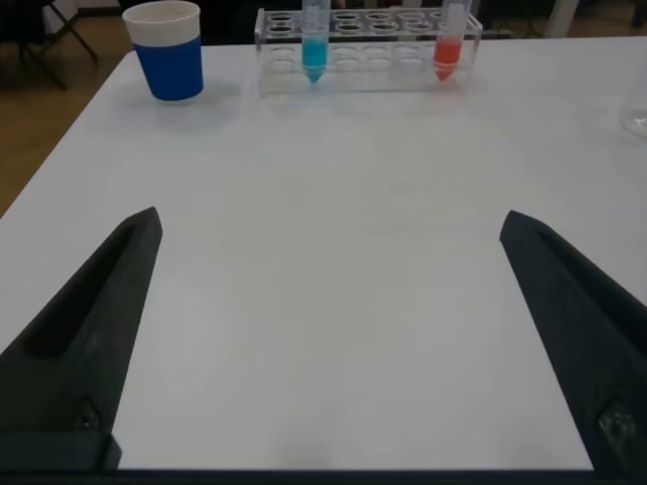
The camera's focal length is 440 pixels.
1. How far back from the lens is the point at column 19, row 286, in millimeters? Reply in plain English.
The range from the camera to the point at column 19, row 286 is 285 mm.
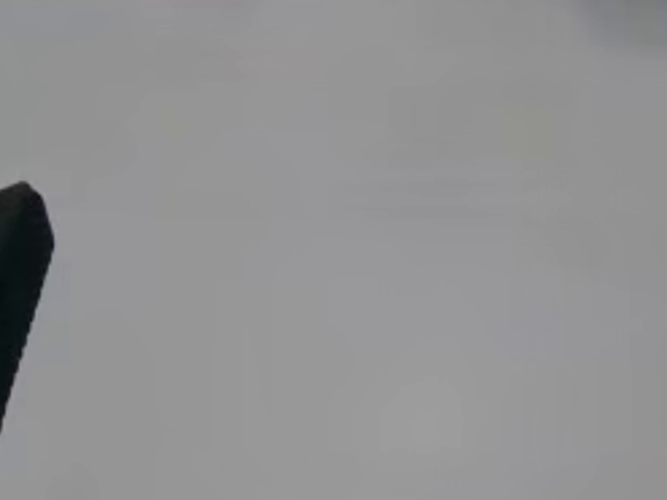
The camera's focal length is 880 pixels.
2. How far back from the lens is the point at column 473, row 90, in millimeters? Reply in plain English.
The range from the camera to the point at column 473, row 90 is 401 mm.
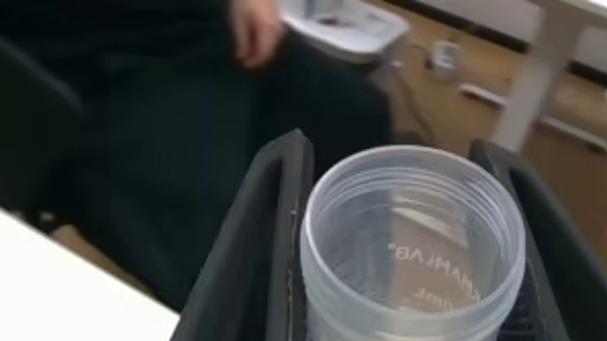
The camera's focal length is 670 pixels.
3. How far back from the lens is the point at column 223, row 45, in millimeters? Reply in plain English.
The range from the camera to the point at column 223, row 45 is 925 mm.
